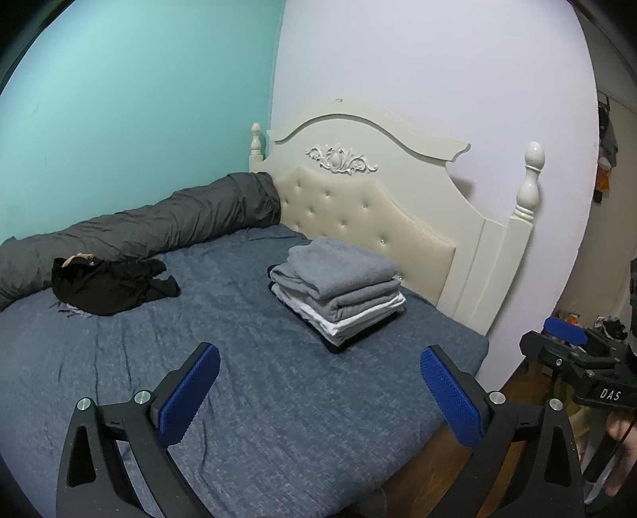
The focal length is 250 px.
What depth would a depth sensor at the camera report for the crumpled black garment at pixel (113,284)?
67.3 cm

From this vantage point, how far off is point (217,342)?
59.7 cm

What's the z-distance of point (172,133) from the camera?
100.2 cm

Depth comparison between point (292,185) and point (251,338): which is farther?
point (292,185)

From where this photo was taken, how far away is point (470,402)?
6.6 cm

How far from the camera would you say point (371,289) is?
57.0 cm

